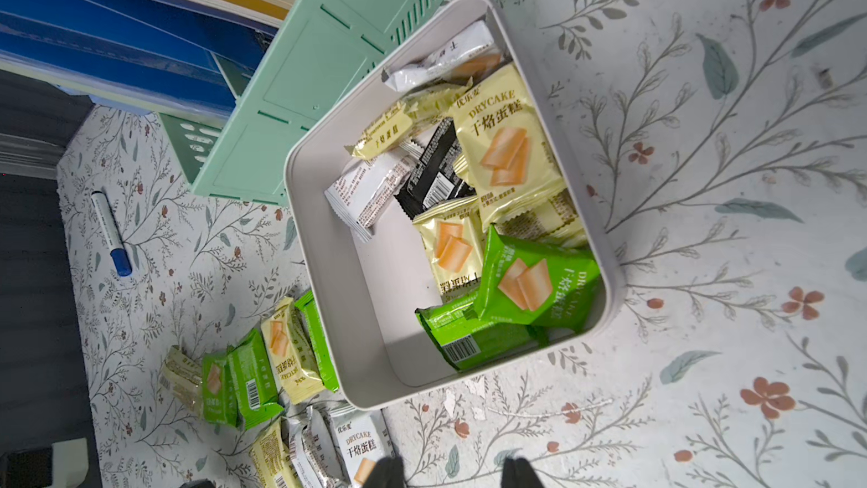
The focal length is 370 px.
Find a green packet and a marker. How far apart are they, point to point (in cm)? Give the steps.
Green packet: at (540, 283), depth ≈ 20.4 cm
Marker: at (119, 256), depth ≈ 53.7 cm
Gap in the image plane ≈ 53.2 cm
Depth gap = 53.7 - 20.4 = 33.3 cm
Total distance = sqrt(gap in the image plane^2 + depth gap^2) = sqrt(53.2^2 + 33.3^2) = 62.8 cm
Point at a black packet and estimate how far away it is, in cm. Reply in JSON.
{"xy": [433, 184], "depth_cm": 26.1}
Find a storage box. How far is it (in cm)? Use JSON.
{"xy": [373, 281], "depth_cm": 30.9}
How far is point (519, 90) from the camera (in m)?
0.204
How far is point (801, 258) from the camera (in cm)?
18.1
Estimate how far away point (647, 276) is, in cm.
21.4
